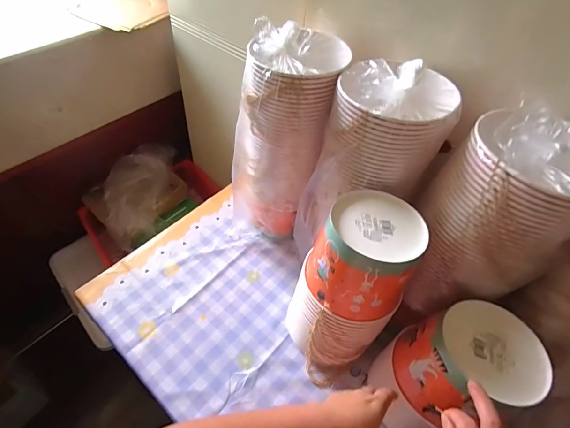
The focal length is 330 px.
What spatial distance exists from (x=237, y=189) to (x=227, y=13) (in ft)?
2.451

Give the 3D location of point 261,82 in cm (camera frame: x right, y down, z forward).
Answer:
(-3.9, -20.7, 52.4)

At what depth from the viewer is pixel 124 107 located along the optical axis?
1.076 metres

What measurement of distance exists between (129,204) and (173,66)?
1.745 ft

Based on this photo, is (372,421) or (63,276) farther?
(63,276)

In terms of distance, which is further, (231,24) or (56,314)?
(56,314)

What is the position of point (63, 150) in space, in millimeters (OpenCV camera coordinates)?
(-685, -196, 962)

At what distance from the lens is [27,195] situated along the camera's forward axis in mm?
953

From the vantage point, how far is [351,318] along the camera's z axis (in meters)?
0.511

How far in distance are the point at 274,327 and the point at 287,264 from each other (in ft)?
0.510

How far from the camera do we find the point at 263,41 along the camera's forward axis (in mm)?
547

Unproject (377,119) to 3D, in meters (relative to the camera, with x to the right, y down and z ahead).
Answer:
(0.120, -0.125, 0.458)

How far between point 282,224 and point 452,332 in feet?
1.326

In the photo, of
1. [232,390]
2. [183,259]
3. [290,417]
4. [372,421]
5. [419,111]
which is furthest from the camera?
[183,259]

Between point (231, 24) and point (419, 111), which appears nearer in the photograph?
point (419, 111)

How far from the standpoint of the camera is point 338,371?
2.167 feet

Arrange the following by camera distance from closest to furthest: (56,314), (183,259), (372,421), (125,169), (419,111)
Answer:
(372,421)
(419,111)
(183,259)
(125,169)
(56,314)

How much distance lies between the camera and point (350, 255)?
17.66 inches

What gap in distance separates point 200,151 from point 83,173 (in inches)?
16.85

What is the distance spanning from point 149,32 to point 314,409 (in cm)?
111.7

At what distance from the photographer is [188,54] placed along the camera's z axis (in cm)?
104.8

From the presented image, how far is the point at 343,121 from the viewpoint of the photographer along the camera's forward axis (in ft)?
1.642

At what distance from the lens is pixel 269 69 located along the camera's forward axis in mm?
509
